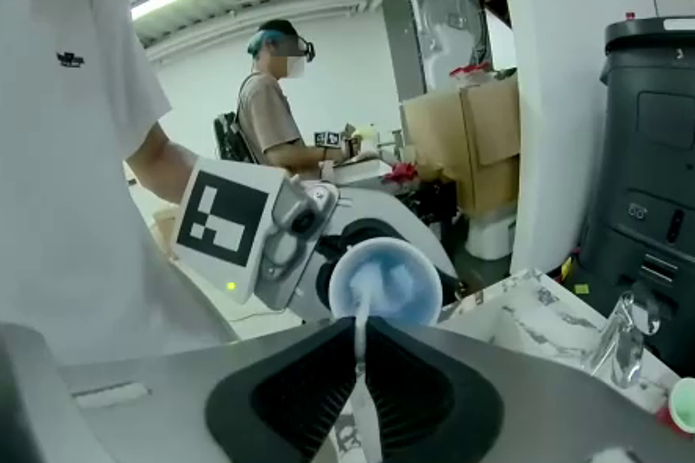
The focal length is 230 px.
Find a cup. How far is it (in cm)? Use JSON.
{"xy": [389, 278], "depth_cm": 16.9}
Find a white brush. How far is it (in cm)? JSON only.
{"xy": [361, 342], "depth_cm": 10.2}
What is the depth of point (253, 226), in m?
0.14
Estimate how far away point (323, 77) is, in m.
2.95
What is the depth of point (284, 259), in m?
0.15
